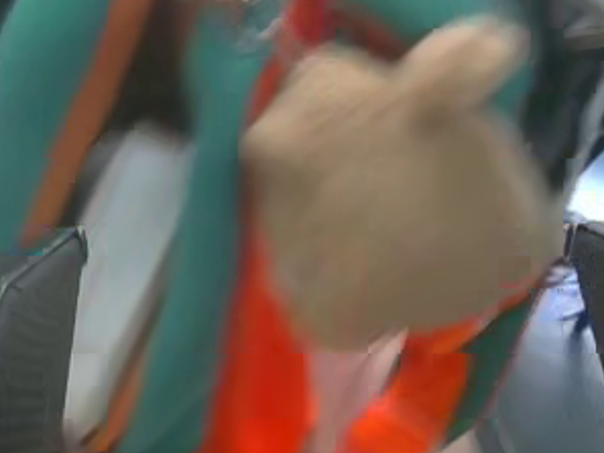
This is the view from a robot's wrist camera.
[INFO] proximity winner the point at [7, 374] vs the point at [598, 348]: The point at [7, 374].
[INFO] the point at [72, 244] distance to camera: 0.10m.
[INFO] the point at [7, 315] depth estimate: 0.07m.
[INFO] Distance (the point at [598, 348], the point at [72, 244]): 0.06m.
